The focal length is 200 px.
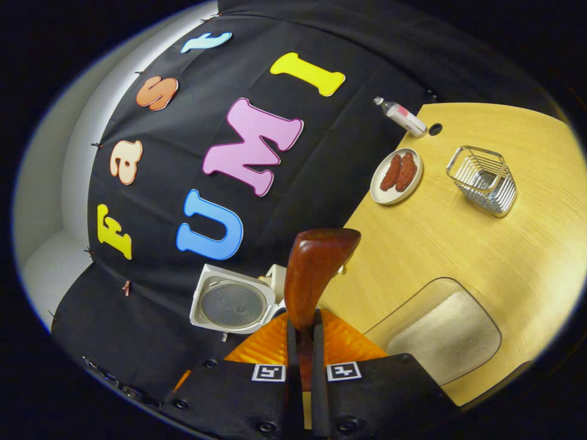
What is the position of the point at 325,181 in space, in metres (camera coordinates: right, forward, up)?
(0.122, 0.728, 0.166)

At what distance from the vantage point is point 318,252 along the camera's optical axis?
0.092 m

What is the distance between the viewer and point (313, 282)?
0.097m

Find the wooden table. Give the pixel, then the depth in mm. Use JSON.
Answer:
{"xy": [461, 256], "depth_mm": 240}

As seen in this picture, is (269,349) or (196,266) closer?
(269,349)

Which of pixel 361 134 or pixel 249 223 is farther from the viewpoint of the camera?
pixel 249 223

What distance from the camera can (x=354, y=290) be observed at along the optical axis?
0.493m

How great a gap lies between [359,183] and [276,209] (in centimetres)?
34.9

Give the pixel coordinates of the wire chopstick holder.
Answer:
(482,179)

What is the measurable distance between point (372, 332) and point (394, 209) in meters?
0.370

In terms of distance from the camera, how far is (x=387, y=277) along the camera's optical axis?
0.404 m

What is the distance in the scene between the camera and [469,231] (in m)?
0.241

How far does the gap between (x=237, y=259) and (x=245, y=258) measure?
0.038m

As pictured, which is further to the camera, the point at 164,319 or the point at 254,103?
the point at 164,319

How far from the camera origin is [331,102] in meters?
0.609

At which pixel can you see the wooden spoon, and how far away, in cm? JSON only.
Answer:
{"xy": [313, 268], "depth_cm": 9.4}

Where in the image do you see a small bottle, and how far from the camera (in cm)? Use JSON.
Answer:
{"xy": [399, 115], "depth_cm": 42.0}

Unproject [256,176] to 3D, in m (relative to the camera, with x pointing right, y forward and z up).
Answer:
(-0.141, 0.718, 0.188)

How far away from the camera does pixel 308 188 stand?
74.0 cm

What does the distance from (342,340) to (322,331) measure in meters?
0.015

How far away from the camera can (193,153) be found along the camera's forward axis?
670 millimetres
